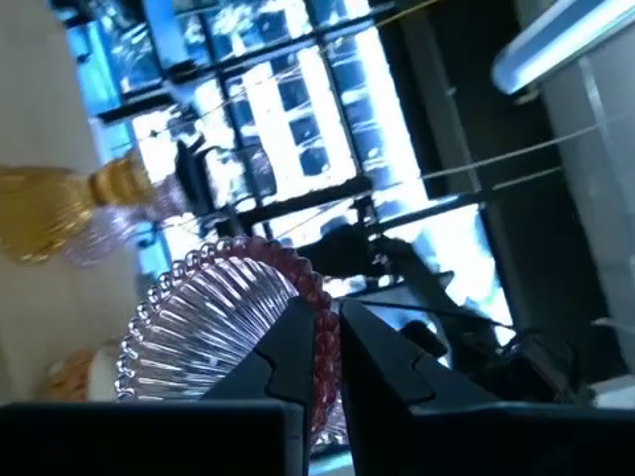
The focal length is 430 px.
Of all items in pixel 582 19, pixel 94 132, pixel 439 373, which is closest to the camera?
pixel 439 373

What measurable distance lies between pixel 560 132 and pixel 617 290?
111.2 cm

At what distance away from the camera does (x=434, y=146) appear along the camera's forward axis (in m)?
3.070

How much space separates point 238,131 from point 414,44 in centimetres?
139.4

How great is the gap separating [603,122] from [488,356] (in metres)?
2.846

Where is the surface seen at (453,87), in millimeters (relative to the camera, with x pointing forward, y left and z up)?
(3017, -920, 1027)

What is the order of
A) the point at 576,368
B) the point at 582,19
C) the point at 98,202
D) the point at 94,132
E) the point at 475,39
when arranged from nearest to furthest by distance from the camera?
the point at 98,202
the point at 576,368
the point at 94,132
the point at 582,19
the point at 475,39

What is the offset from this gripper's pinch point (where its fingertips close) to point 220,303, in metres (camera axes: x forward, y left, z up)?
(0.005, 0.027, 0.002)

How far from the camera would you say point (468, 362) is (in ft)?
1.509

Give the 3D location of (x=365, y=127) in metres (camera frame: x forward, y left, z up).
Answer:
(3.156, -0.343, 0.801)

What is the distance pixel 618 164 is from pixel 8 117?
3.156 meters

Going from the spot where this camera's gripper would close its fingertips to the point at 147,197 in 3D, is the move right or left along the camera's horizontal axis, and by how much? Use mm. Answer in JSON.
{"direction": "left", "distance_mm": 115}

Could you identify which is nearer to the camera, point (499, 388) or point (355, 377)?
point (355, 377)

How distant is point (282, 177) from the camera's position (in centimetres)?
325.0

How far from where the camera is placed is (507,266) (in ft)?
10.319

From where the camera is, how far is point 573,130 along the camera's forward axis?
2.940 m

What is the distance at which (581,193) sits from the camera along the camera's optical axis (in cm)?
303.6

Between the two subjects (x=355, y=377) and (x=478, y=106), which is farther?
(x=478, y=106)

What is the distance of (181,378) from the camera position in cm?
11.3

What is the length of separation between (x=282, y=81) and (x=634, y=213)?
242.6cm

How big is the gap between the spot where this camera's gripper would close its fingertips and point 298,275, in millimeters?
12

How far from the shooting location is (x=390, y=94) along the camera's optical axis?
3.112m

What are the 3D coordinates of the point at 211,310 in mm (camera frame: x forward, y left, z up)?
(115, 29, -20)

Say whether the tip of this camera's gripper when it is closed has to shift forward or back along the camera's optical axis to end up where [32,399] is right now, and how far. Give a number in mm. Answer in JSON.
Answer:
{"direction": "forward", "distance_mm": 126}

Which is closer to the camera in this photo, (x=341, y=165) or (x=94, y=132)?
(x=94, y=132)

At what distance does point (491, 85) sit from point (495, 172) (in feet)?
1.967

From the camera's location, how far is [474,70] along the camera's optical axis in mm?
3001
